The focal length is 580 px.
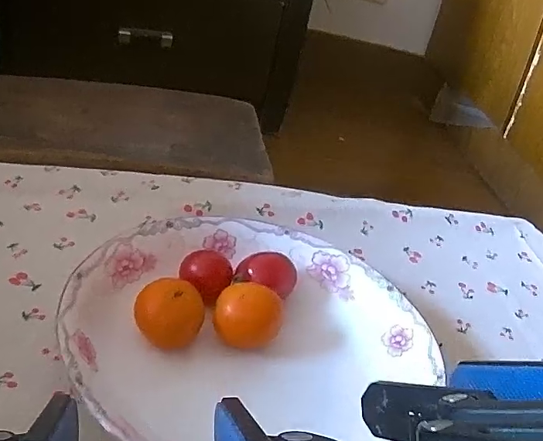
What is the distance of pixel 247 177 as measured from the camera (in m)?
0.450

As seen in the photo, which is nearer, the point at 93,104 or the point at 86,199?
the point at 86,199

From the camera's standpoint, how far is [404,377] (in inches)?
10.90

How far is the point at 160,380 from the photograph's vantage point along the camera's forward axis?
0.838ft

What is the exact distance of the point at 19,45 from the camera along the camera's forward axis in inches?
35.48

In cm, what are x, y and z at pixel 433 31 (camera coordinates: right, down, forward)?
(44.4, -49.9, 144.0)

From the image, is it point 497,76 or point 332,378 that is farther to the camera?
point 497,76

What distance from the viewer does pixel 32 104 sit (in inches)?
18.52

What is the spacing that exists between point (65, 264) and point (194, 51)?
0.741 metres

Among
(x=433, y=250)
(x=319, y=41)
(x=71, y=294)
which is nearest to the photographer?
(x=71, y=294)

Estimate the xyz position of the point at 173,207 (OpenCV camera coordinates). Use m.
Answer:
(-0.067, -0.009, 0.393)

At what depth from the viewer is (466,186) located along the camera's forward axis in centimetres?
117.2

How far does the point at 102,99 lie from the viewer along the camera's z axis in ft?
1.663

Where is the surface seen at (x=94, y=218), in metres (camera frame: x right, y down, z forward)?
(-0.115, -0.002, 0.365)

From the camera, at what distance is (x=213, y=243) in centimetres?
33.1

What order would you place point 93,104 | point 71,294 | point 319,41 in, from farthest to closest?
point 319,41 → point 93,104 → point 71,294

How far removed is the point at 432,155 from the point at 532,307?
90.4 cm

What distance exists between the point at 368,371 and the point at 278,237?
9.6 cm

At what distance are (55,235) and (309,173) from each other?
72.1 cm

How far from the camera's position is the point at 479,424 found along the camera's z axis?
0.123 metres

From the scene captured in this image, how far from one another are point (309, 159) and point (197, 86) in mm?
245

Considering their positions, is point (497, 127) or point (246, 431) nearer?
point (246, 431)

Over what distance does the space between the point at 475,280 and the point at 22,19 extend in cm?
83.2
